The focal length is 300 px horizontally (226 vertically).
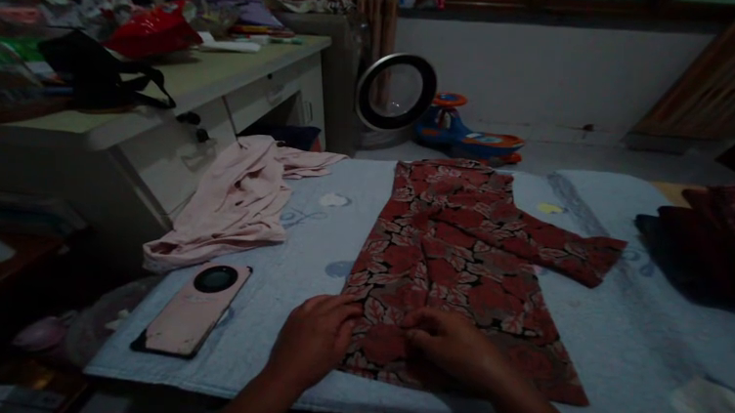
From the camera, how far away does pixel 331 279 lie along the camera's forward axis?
1.485 ft

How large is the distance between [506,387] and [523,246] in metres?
0.335

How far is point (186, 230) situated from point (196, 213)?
0.158ft

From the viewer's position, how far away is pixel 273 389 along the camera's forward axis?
27.3 cm

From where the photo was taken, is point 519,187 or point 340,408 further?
point 519,187

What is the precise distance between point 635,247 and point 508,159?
4.832 feet

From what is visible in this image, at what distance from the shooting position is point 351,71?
4.685ft

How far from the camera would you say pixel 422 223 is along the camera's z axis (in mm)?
567

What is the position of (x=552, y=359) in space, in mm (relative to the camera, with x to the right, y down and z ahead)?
(222, 245, 351)

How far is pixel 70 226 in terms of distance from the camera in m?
0.537

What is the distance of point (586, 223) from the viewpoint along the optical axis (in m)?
0.597

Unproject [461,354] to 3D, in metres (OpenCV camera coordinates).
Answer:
(0.089, 0.186, 0.277)

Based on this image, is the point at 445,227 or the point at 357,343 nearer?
the point at 357,343

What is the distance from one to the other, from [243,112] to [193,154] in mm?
239

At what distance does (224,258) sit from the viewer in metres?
0.477

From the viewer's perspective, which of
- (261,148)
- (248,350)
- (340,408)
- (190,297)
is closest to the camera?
(340,408)

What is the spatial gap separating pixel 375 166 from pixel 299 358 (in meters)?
0.607

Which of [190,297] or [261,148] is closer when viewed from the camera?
[190,297]

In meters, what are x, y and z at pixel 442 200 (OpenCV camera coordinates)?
(0.160, -0.016, 0.651)

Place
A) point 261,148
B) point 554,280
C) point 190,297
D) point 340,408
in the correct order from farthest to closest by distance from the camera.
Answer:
point 261,148 → point 554,280 → point 190,297 → point 340,408

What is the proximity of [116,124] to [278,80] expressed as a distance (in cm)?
60.6

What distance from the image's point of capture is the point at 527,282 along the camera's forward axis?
1.511 ft

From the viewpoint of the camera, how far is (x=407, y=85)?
171.1 centimetres
